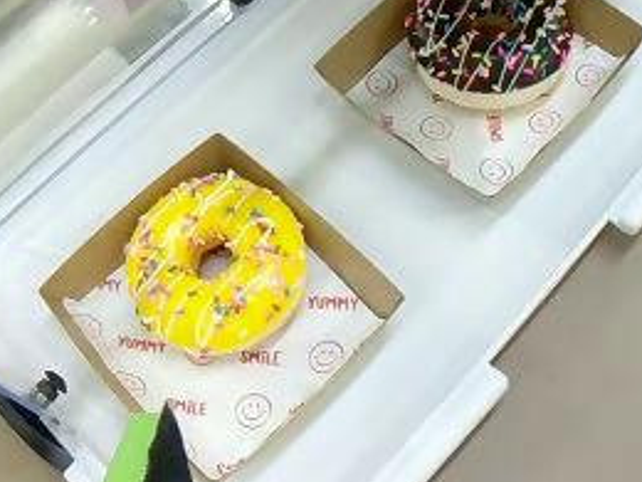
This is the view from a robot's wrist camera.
Q: How wide do my fingers need to spread to hold the yellow donut?
[1] 1.0 inches
[2] 6.7 inches
[3] 3.5 inches
[4] 1.9 inches
A: [3]
Q: What's the distance from my viewpoint to the yellow donut?
[1] 16.5 inches
[2] 29.0 inches
A: [1]
